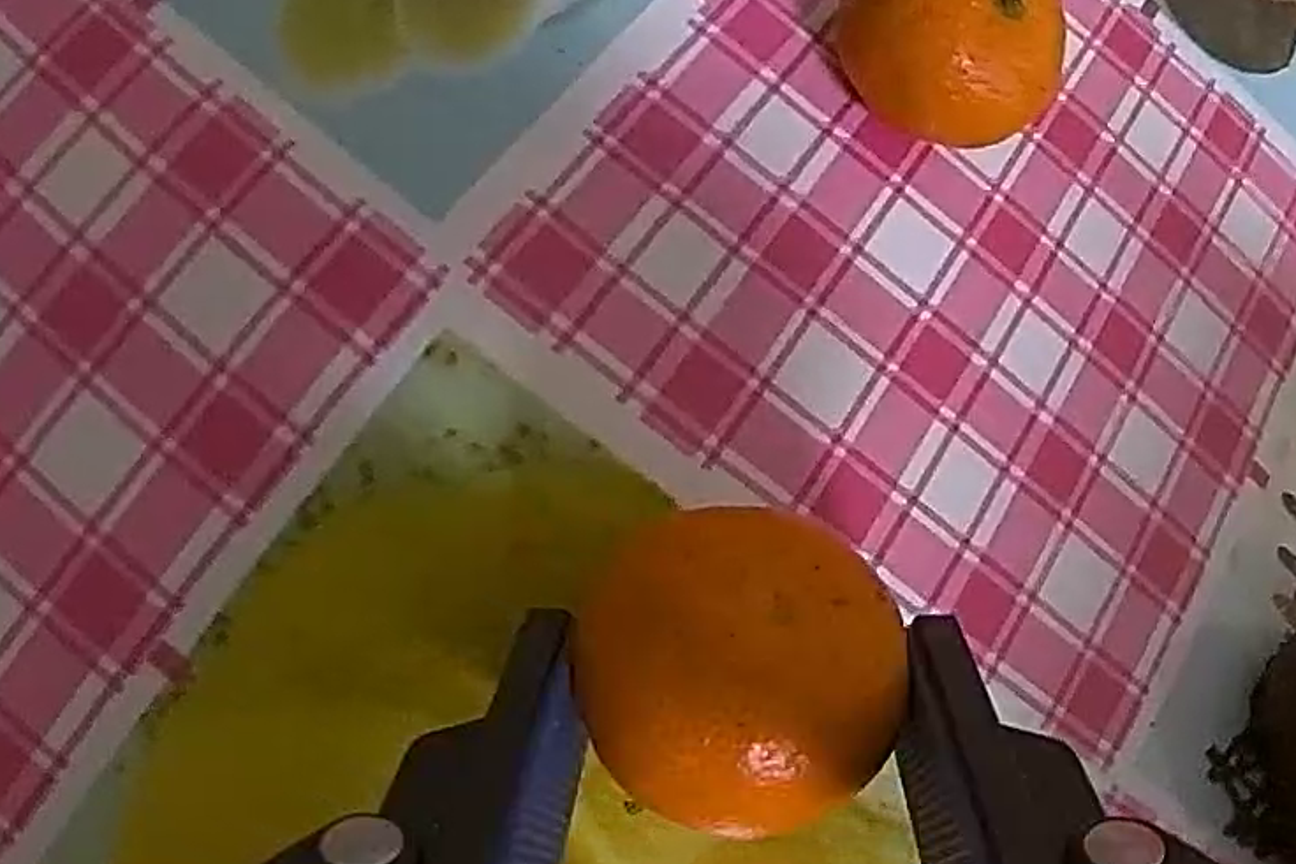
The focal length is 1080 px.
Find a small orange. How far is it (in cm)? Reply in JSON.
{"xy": [733, 644], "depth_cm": 9.9}
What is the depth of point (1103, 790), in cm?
15.1
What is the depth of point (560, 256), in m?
0.143
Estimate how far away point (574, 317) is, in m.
0.141
